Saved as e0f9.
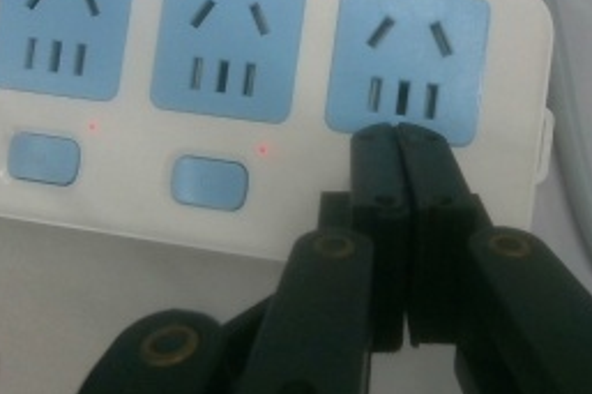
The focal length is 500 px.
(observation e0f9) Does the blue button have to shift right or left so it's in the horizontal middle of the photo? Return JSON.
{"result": "right"}
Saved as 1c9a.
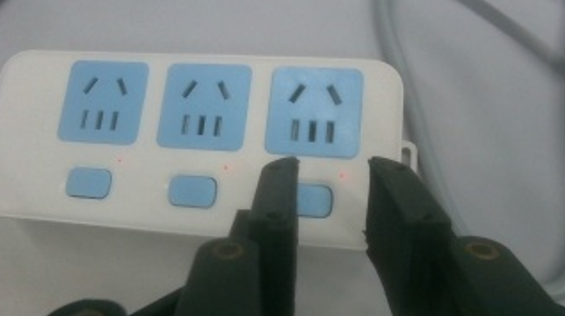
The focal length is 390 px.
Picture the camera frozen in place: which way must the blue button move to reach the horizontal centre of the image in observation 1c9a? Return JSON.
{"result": "right"}
